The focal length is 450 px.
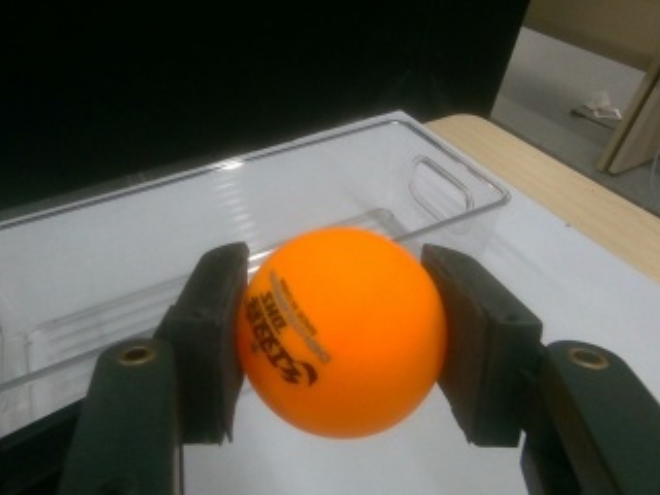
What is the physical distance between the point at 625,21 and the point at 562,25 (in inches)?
7.08

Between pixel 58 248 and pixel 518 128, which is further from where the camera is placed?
pixel 518 128

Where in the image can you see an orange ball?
[341,331]

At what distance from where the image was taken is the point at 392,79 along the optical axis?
1.32 meters

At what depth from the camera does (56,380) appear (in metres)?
0.15

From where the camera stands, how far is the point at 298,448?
0.682 feet

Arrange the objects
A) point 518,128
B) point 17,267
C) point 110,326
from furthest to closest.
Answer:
1. point 518,128
2. point 110,326
3. point 17,267

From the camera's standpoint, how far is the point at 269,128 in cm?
126.9

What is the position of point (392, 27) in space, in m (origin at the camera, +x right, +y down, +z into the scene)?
(0.164, -0.581, 1.199)

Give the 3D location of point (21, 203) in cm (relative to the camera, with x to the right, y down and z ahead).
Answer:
(-79.3, -11.4, 108.6)

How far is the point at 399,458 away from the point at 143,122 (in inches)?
42.23

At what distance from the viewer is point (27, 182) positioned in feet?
3.44

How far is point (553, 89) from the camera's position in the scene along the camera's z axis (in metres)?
2.13

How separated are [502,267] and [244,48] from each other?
95.2cm

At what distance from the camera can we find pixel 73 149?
40.82 inches

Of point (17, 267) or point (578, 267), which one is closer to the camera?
point (17, 267)

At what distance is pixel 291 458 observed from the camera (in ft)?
0.67

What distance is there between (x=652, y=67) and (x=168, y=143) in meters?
1.43
